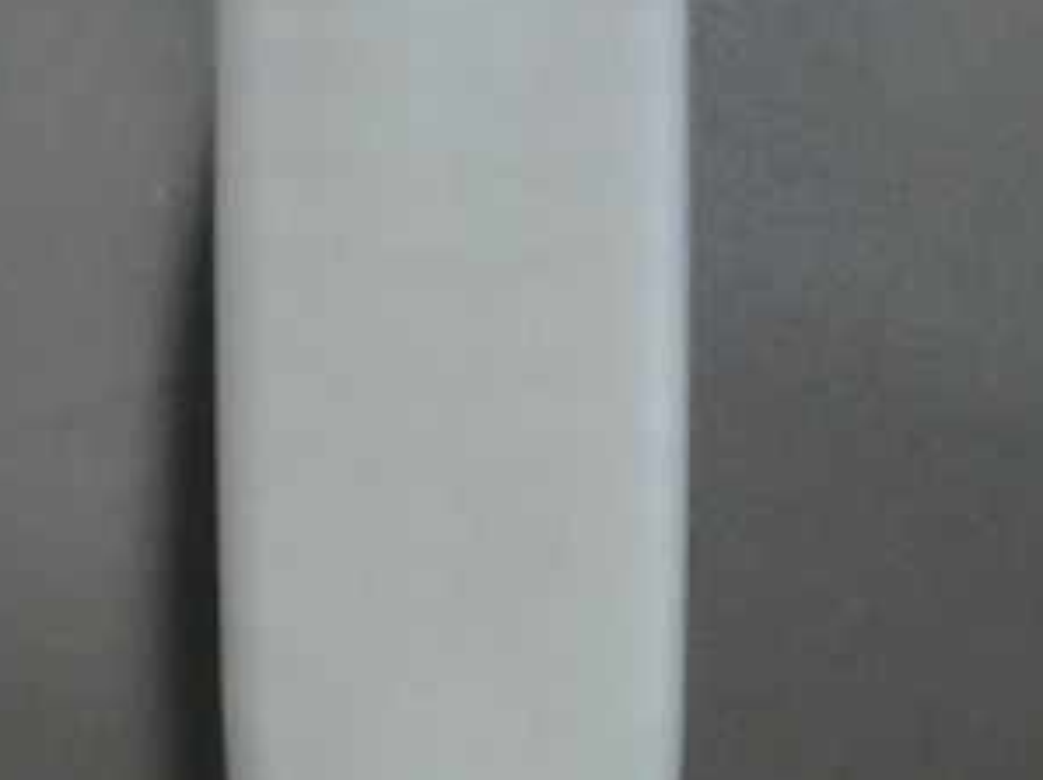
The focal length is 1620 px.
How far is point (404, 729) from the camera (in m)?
0.121
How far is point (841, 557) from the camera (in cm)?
20.7
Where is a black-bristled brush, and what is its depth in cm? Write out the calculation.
Location: (460, 578)
Edge pixels: (218, 542), (684, 542)
Size in pixels = 684 - 218 = 466 px
Physical size ≈ 3.6 cm
Distance = focal length · physical size / size in pixels = 1620 · 3.6 / 466 = 12.5 cm
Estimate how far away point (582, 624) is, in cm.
12.1
